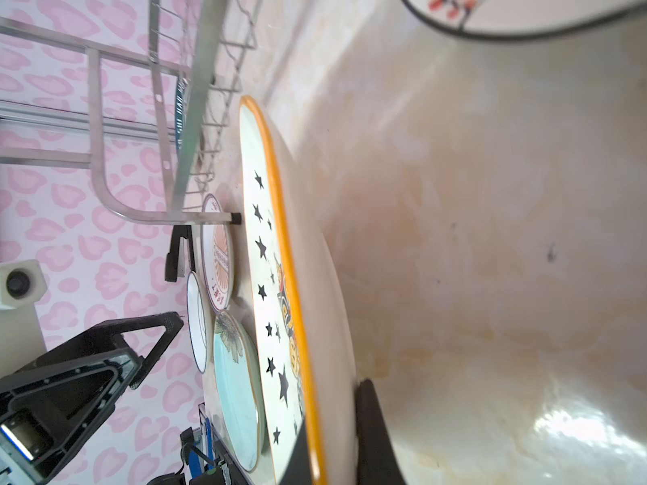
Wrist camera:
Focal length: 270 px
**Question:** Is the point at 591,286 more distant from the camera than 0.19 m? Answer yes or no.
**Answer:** no

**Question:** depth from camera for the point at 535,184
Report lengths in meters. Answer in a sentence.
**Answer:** The camera is separated from the point at 535,184 by 0.095 m.

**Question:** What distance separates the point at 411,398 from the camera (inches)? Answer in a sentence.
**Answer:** In this image, the depth of the point at 411,398 is roughly 5.9 in.

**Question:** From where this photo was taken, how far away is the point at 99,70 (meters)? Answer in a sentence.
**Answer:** The z-distance from the camera to the point at 99,70 is 0.358 m.

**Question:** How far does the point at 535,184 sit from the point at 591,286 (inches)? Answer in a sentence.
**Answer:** The direct distance between the point at 591,286 and the point at 535,184 works out to 1.5 in.

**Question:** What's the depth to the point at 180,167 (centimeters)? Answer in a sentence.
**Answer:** Measured from the camera, the point at 180,167 is 24.9 cm away.

